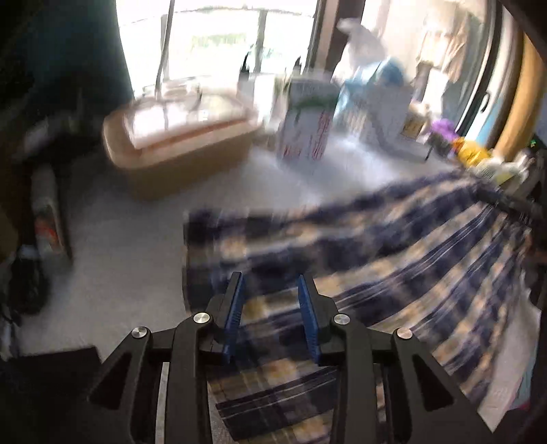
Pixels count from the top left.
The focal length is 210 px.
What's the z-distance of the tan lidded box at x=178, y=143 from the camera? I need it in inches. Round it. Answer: 6 in
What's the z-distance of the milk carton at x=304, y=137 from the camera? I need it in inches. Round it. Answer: 8 in
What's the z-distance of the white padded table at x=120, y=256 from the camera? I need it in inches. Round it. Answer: 5 in
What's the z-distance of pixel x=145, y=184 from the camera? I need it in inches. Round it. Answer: 6 in
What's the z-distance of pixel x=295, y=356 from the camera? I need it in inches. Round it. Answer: 4 in
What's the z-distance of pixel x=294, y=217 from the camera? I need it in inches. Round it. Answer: 7 in
